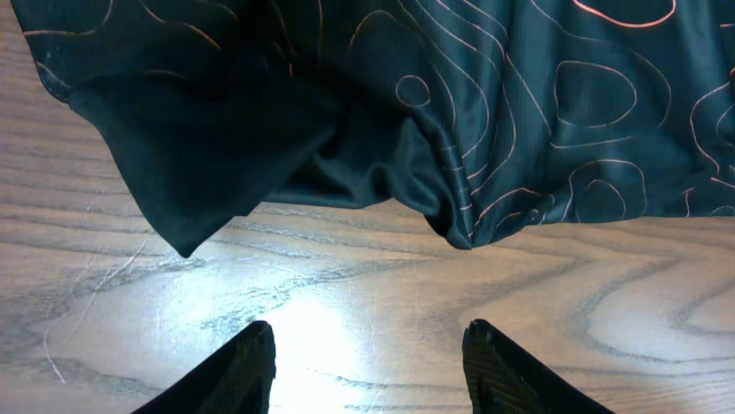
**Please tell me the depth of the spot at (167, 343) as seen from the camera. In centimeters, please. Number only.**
16.9

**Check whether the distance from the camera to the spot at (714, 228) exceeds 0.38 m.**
No.

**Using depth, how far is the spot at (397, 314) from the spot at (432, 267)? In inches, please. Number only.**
1.2

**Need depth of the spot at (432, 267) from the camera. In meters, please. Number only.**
0.203

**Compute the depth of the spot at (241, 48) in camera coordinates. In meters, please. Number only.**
0.151

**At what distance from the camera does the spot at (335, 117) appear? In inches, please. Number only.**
6.3

